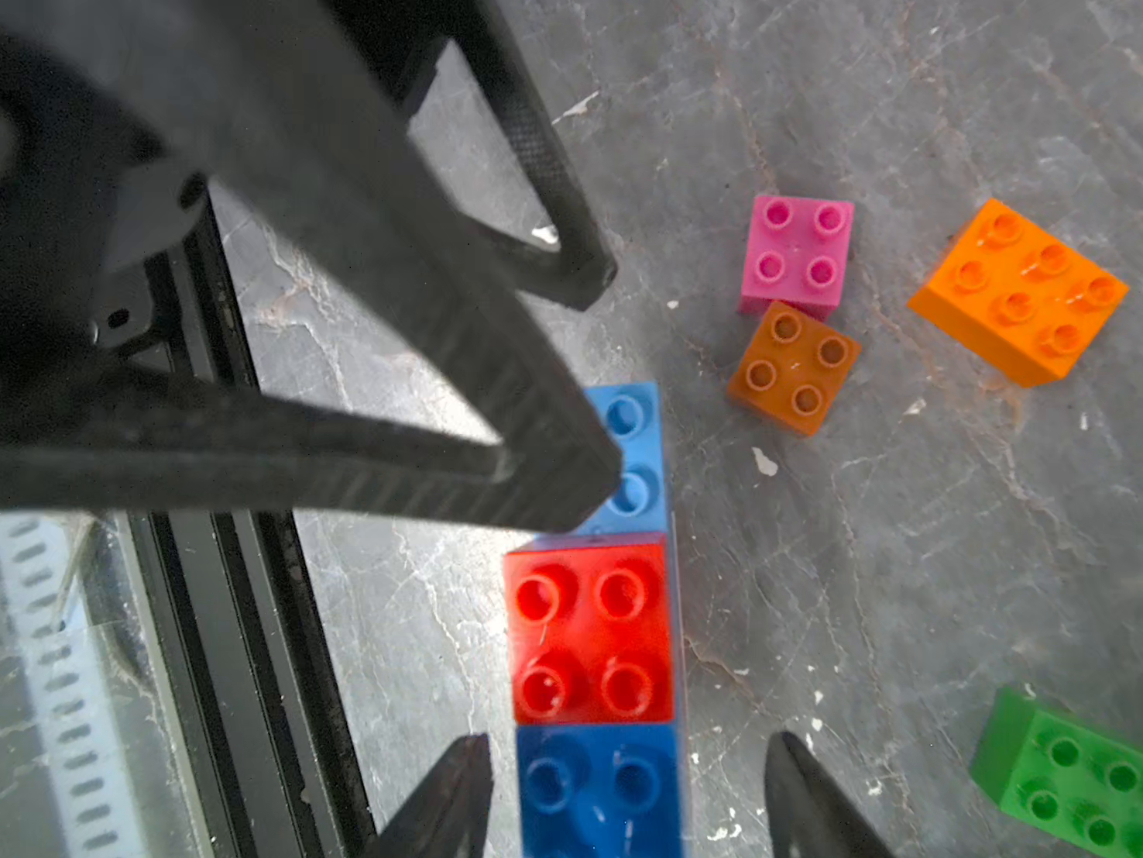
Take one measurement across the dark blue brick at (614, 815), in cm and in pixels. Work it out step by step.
Physical size: about 2.8 cm
Edge pixels: (521, 821), (680, 812)
Size in the image = sqrt((680 - 521)^2 + (821 - 812)^2) = 159 px
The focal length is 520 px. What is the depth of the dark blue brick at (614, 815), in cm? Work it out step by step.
Depth = focal length * physical size / size in the image = 520 * 2.8 / 159 = 9.2 cm
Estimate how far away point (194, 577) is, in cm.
22.0
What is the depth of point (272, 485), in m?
0.062
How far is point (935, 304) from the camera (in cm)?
17.1
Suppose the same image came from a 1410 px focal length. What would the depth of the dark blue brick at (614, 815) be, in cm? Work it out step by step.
Depth = focal length * physical size / size in the image = 1410 * 2.8 / 159 = 24.8 cm
